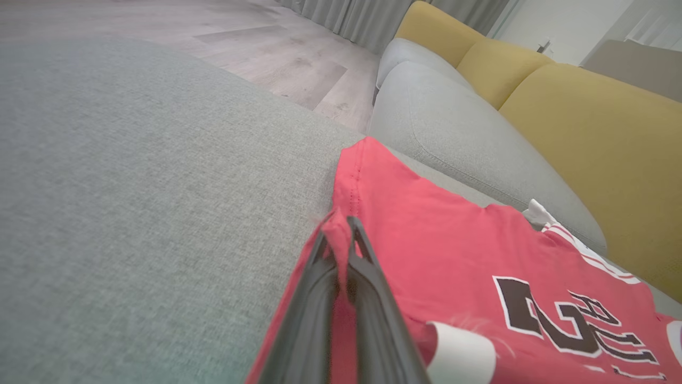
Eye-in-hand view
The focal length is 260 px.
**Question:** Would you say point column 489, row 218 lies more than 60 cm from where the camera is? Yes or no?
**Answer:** no

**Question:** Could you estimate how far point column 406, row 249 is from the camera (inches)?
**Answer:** The distance between the lens and point column 406, row 249 is 7.2 in.

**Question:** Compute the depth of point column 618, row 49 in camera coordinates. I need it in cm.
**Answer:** The camera is separated from point column 618, row 49 by 115.3 cm.

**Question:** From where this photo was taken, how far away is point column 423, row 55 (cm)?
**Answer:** From the lens, point column 423, row 55 is about 160.4 cm away.

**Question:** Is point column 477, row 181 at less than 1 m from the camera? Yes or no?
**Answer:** yes

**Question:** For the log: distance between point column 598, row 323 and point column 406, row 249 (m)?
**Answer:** Point column 598, row 323 and point column 406, row 249 are 0.180 m apart.

